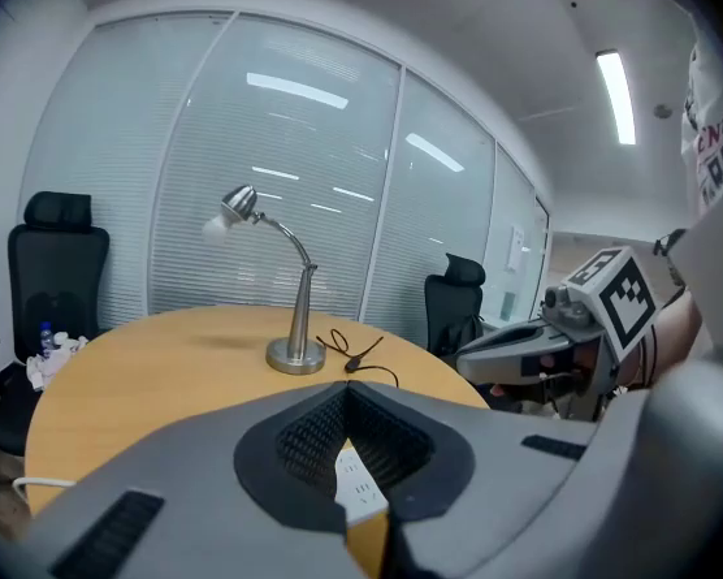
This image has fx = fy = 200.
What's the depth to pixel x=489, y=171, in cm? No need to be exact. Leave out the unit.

140

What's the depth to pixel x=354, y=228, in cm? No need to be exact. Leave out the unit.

98

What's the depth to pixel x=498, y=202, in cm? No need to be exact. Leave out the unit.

153

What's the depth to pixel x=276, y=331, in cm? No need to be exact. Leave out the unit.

61

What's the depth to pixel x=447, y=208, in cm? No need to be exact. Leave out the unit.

124

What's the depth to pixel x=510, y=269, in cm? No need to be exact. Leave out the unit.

185

